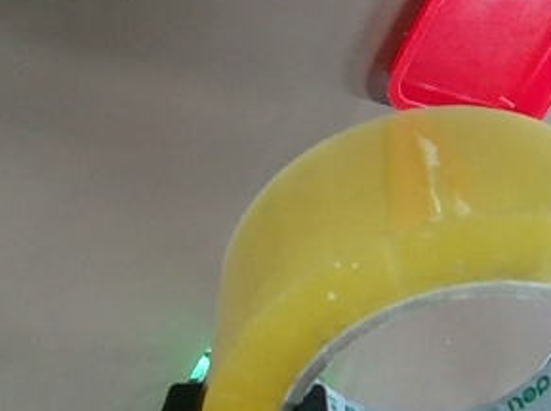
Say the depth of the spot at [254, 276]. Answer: Somewhere near 13.9 cm.
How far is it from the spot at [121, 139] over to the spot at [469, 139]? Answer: About 52.6 cm apart.
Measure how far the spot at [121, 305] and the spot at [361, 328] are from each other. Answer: About 65.2 cm.
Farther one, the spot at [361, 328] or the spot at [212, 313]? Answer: The spot at [212, 313] is the farther one.
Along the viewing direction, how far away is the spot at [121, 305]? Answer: Around 75.5 cm.
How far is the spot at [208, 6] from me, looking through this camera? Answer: I'd estimate 60.2 cm.
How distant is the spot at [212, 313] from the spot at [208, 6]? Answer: Close to 36.8 cm.
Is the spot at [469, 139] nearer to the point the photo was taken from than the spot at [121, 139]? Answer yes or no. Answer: yes
